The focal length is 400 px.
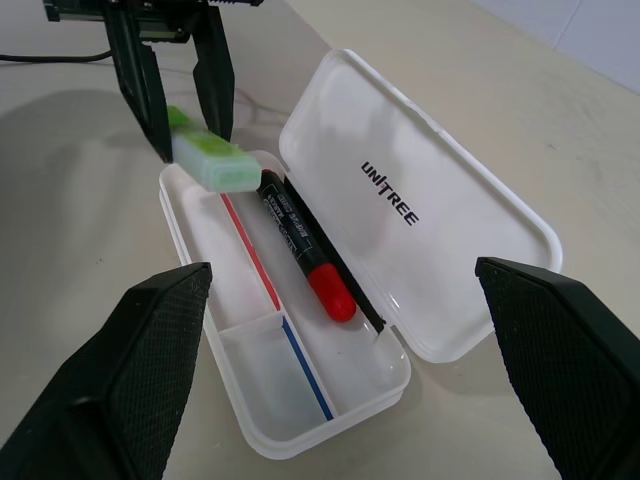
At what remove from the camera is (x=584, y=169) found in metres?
0.394

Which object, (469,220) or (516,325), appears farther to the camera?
(469,220)

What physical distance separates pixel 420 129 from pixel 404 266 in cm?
7.6

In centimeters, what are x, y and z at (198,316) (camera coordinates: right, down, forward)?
(-2.8, 1.8, 9.4)

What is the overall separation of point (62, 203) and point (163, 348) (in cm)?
24.2

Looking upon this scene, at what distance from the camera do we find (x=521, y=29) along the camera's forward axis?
25.67 inches

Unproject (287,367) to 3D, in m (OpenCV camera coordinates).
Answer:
(-0.014, 0.067, 0.205)

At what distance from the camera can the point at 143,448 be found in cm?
6.4

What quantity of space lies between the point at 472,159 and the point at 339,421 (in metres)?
0.140

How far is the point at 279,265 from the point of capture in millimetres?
252

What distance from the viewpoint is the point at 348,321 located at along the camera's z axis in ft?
0.758

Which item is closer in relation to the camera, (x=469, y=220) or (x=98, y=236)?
(x=469, y=220)

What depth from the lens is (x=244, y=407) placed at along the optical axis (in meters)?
0.186

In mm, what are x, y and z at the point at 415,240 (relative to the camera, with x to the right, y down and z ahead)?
(56, 1, 219)

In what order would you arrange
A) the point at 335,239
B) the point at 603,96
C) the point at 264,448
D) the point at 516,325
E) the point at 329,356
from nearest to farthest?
1. the point at 516,325
2. the point at 264,448
3. the point at 329,356
4. the point at 335,239
5. the point at 603,96

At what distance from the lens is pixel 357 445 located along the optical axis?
0.186 metres

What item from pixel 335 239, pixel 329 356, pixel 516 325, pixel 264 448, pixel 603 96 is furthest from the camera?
pixel 603 96

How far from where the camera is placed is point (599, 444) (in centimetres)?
6.1

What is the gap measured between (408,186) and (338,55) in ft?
0.352

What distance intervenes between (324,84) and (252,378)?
19.6 centimetres

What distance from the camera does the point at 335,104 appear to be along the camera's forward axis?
10.41 inches

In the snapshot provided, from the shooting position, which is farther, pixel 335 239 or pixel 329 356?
pixel 335 239
